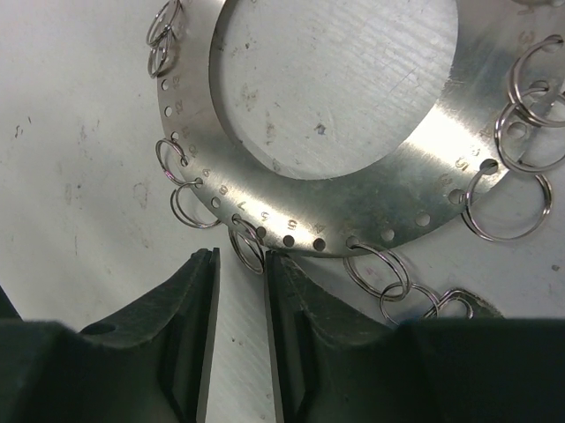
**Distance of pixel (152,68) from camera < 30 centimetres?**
yes

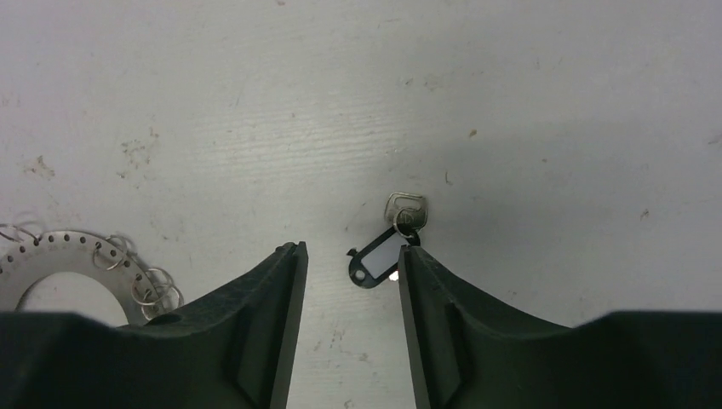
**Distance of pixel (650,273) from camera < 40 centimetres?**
yes

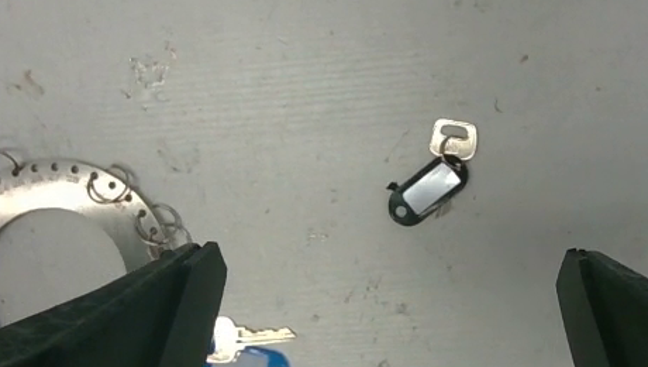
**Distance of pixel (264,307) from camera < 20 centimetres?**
no

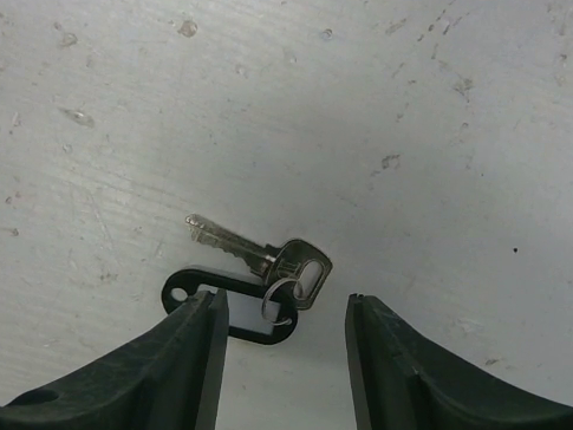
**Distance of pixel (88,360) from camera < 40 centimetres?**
yes

